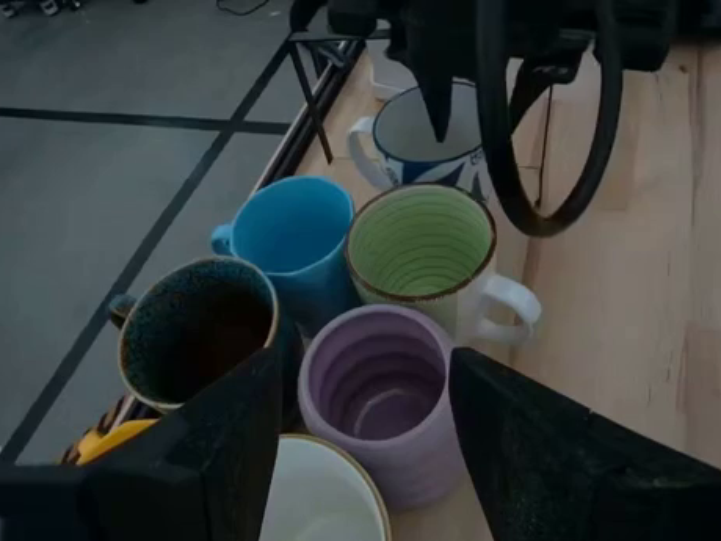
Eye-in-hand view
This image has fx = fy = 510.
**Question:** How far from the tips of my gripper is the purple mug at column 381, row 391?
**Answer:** roughly 21.4 centimetres

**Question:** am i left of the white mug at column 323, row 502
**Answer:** no

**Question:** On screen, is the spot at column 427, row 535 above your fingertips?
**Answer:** no

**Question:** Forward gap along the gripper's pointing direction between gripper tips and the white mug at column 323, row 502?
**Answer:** roughly 7.9 centimetres

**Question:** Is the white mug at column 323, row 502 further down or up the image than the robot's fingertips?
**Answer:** down

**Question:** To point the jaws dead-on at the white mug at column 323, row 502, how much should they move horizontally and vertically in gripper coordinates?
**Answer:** 1.2 centimetres left; 10.9 centimetres down

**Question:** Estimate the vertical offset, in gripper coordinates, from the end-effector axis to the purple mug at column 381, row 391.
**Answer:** 11.4 centimetres down

